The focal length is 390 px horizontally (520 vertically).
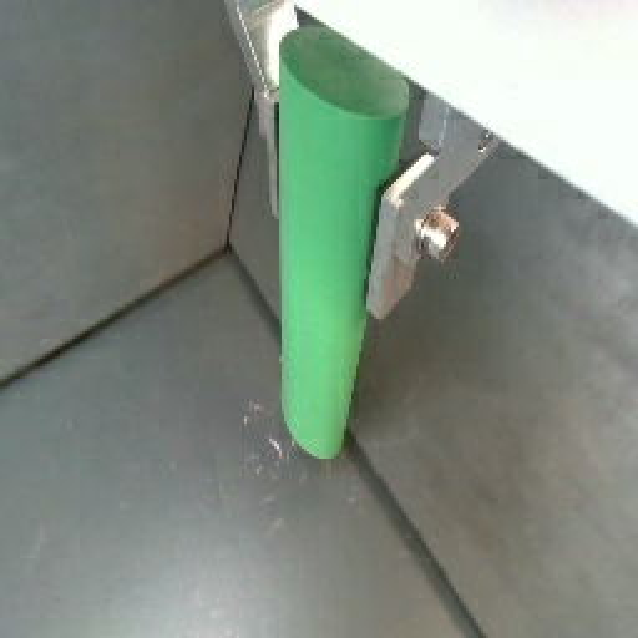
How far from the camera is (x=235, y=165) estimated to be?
31.9 centimetres

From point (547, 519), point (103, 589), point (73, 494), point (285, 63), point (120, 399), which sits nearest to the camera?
point (285, 63)

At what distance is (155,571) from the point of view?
0.22m

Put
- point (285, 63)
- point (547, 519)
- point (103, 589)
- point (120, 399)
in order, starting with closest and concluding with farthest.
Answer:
point (285, 63)
point (547, 519)
point (103, 589)
point (120, 399)

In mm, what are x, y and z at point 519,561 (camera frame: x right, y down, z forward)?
(105, 91, 195)

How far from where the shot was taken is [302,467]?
0.815 ft

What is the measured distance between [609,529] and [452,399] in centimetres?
8.1

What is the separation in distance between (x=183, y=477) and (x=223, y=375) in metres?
0.06

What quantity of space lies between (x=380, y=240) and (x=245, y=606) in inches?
6.79

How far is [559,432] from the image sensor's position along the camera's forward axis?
0.19 meters

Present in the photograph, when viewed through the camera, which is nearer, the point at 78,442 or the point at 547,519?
the point at 547,519

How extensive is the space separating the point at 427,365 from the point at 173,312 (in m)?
0.19

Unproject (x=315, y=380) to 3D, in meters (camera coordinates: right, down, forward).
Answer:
(0.002, 0.019, 0.172)

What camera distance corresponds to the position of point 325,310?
5.86 inches

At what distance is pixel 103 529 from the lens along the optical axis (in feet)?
0.74

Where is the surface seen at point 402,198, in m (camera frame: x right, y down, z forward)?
(0.025, -0.026, 0.108)

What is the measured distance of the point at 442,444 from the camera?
0.717 feet

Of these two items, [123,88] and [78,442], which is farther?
[123,88]

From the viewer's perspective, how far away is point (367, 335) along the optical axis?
0.25 metres

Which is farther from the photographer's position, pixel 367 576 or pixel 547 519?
pixel 367 576

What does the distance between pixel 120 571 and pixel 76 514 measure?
0.04 m

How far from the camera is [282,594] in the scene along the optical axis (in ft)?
0.71

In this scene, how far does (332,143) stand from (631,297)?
0.16m
